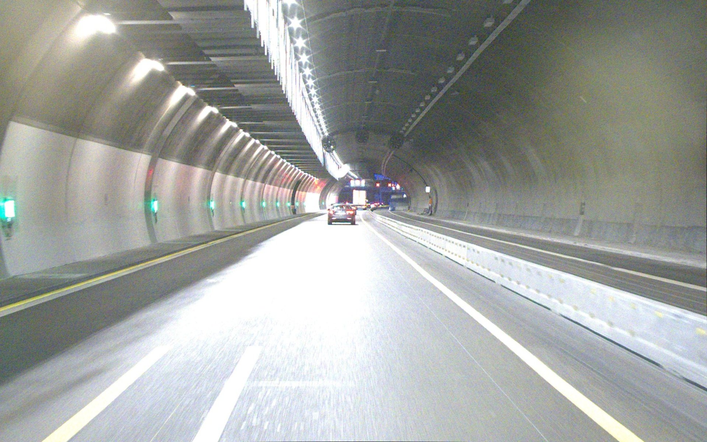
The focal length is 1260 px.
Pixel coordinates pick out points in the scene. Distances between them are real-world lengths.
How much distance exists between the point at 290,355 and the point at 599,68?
3069 cm

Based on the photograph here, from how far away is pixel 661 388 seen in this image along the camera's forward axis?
10339mm

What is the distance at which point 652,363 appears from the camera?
11.7 metres

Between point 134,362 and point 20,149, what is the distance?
14076 mm

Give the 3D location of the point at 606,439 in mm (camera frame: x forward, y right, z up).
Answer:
(8030, 1624, -1411)

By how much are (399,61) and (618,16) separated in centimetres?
2642

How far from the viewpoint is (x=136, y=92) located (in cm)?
3274

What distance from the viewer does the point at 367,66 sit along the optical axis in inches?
2506

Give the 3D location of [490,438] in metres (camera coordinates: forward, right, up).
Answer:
(8.04, 0.89, -1.40)

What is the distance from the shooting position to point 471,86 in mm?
63200

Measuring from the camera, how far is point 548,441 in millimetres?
7990

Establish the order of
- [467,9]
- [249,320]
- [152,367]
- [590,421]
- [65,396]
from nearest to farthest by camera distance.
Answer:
[590,421]
[65,396]
[152,367]
[249,320]
[467,9]

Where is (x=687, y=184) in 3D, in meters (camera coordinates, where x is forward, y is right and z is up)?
(38.65, 10.30, 0.98)

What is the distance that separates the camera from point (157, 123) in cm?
3868

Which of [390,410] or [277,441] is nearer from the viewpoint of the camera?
[277,441]

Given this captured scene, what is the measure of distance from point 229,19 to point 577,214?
33485 millimetres

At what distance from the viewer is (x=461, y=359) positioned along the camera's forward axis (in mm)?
12072

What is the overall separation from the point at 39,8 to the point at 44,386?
12258 millimetres

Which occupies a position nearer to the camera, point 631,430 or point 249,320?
point 631,430

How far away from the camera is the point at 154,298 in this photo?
19.2 metres

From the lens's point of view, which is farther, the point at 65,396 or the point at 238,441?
the point at 65,396

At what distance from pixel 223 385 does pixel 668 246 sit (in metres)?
30.2

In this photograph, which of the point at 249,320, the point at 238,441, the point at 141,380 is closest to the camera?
the point at 238,441
